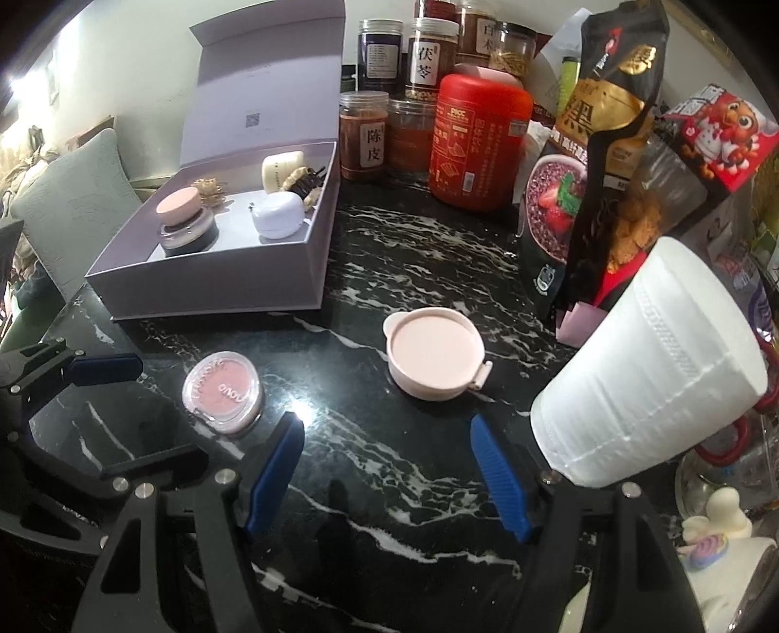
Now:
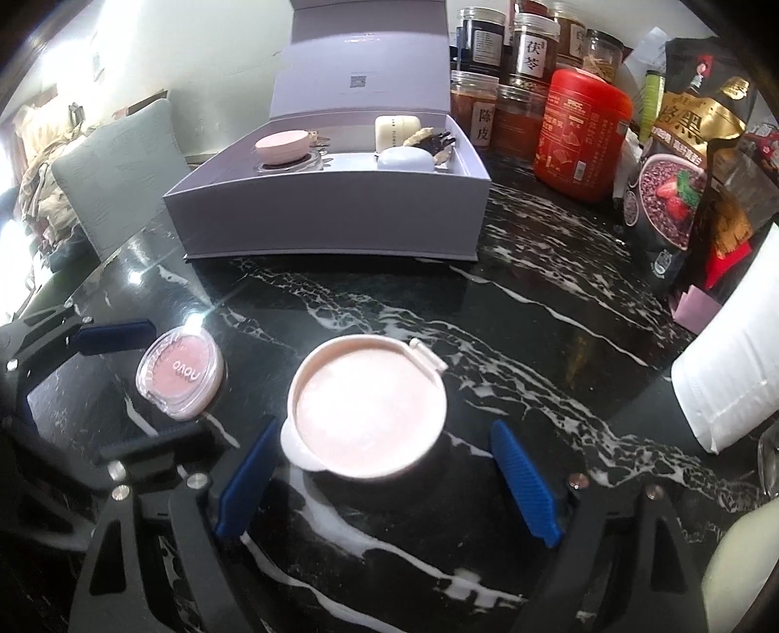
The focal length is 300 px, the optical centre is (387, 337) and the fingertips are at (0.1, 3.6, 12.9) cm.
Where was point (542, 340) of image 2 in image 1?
[361, 386]
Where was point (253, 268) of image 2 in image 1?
[154, 330]
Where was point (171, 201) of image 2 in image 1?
[92, 280]
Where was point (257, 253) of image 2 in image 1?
[158, 315]
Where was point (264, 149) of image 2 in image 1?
[162, 214]
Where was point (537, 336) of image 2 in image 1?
[357, 383]
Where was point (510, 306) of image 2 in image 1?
[339, 354]
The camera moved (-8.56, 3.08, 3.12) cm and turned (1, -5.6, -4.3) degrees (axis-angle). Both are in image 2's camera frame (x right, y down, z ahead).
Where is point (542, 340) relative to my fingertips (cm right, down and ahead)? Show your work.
Match in image 1: (361, 386)
Lens distortion: too large to triangulate
Depth by eye ≈ 14.9 cm
Right of the camera ≈ 8.5 cm
Down from the camera ≈ 0.2 cm
Offset = (right, down, depth) - fingertips = (8.5, 0.2, 14.9) - (0.1, 3.6, 12.9) = (8.4, -3.4, 2.0) cm
If I closed now, would that point be between the fingertips? no
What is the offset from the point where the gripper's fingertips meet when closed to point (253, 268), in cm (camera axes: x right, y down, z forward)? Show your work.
Match in image 1: (154, 330)
Lens distortion: too large to triangulate
Depth by eye ≈ 18.6 cm
Right of the camera ≈ -9.1 cm
Down from the camera ≈ -4.7 cm
Offset = (right, down, depth) - fingertips = (-9.1, -4.7, 18.6) - (0.1, 3.6, 12.9) = (-9.2, -8.3, 5.7) cm
If I closed now, would that point be between the fingertips? no
